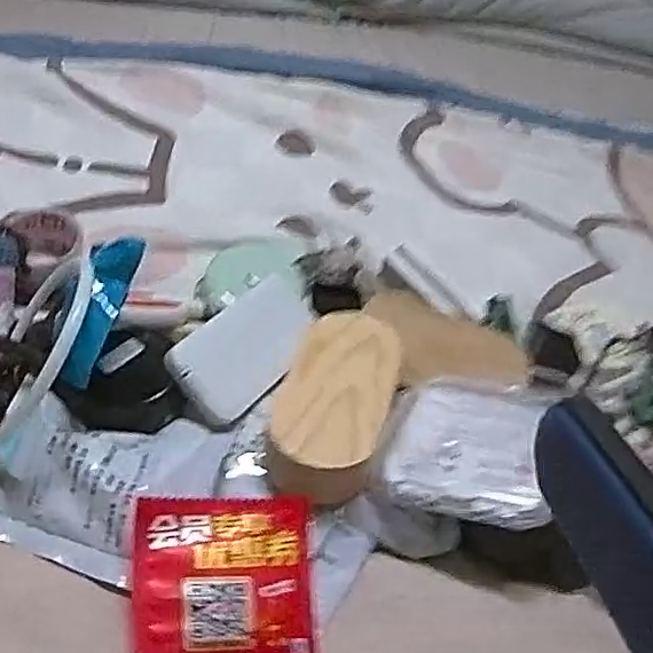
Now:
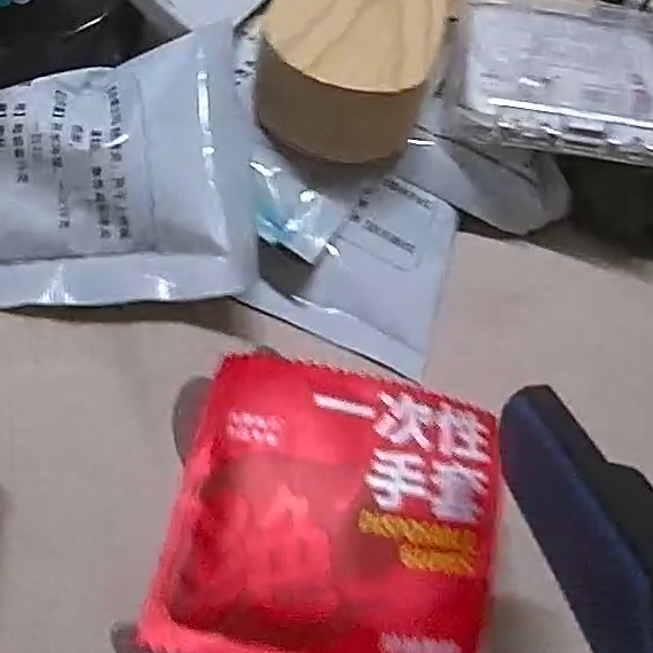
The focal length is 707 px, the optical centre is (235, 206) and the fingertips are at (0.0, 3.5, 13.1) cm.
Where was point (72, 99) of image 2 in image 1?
[120, 453]
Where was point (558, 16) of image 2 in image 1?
[493, 396]
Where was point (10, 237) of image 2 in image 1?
[55, 520]
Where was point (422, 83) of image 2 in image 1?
[367, 457]
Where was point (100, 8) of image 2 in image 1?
[161, 385]
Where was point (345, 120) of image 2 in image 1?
[312, 480]
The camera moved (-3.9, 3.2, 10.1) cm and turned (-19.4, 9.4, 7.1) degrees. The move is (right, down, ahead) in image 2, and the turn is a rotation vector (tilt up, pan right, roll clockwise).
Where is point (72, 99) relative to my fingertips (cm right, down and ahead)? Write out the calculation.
In image 1: (120, 453)
Lens distortion: too large to triangulate
Estimated depth ≈ 15.7 cm
Right of the camera = (x − centre x) × depth ÷ focal length = (72 − 235) × 15.7 ÷ 707 = -3.6 cm
Down from the camera = (y − centre y) × depth ÷ focal length = (99 − 206) × 15.7 ÷ 707 = -2.4 cm
Offset = (right, down, depth) − fingertips = (-3.6, -2.4, 15.7) − (0.0, 3.5, 13.1) = (-3.6, -5.9, 2.6) cm
Is that point where the fingertips would close? no
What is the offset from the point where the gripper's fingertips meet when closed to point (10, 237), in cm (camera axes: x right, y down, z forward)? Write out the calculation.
In image 1: (55, 520)
Lens distortion: too large to triangulate
Estimated depth ≈ 15.1 cm
Right of the camera ≈ -5.0 cm
Down from the camera ≈ 0.7 cm
Offset = (right, down, depth) − fingertips = (-5.0, 0.7, 15.1) − (0.0, 3.5, 13.1) = (-5.0, -2.8, 2.0) cm
Is that point where the fingertips would close? no
